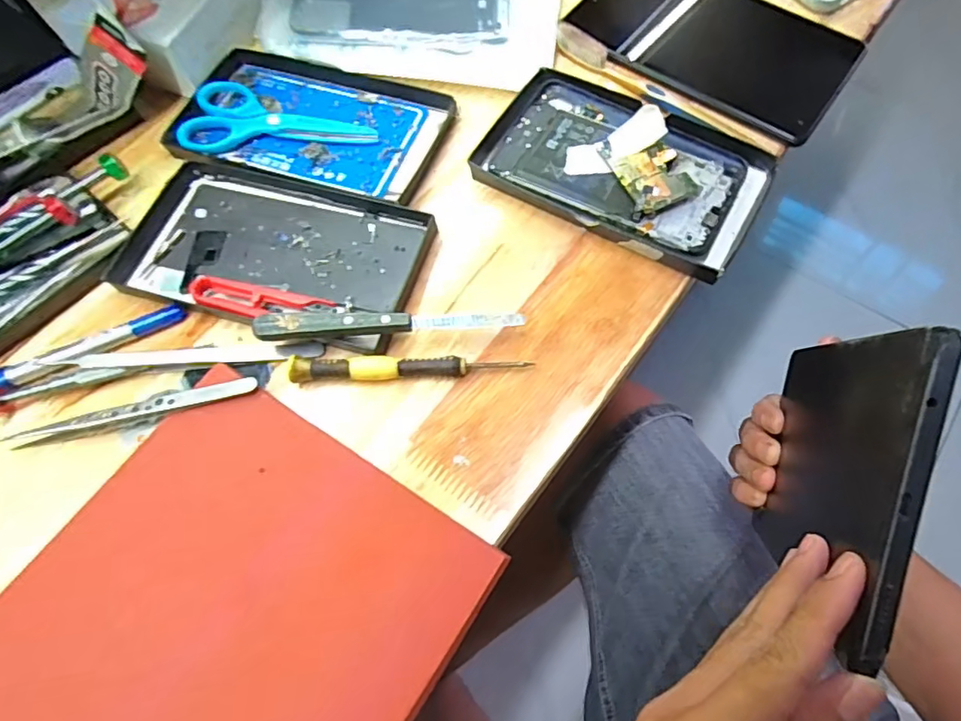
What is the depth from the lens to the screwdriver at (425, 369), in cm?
31.7
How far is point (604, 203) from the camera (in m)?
0.355
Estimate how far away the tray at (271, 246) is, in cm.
34.6
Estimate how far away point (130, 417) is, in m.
0.291
